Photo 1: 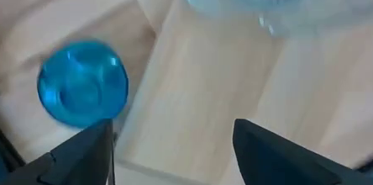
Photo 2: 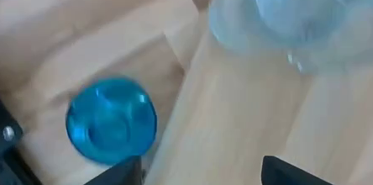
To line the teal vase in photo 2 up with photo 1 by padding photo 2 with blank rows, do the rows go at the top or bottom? bottom
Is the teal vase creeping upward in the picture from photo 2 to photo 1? yes
